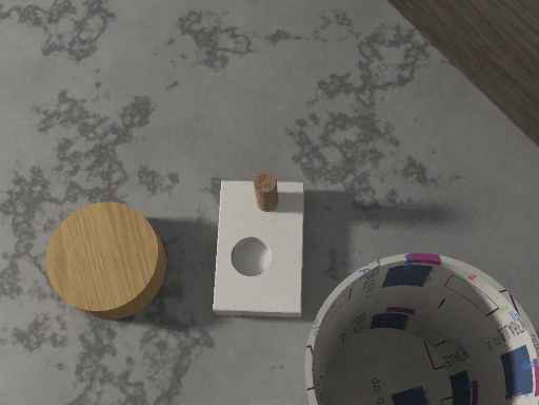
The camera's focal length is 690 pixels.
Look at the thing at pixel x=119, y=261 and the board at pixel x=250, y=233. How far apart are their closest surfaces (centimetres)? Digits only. 2.7
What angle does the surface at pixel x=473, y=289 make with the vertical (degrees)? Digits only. 2
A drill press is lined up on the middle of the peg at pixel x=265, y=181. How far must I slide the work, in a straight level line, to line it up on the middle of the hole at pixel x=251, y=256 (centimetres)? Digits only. 3.0
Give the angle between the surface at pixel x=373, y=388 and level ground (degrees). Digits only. 0
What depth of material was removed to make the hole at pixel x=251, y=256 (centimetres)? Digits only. 0.8
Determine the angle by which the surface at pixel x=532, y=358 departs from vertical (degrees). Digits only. 3
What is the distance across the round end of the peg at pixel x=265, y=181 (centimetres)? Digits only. 1.1
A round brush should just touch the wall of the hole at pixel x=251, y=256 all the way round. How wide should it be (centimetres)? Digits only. 2.0
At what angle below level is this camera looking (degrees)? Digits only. 70
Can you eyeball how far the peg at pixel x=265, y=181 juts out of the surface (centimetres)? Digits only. 2.9
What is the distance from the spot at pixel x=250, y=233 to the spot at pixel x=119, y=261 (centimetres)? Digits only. 6.6
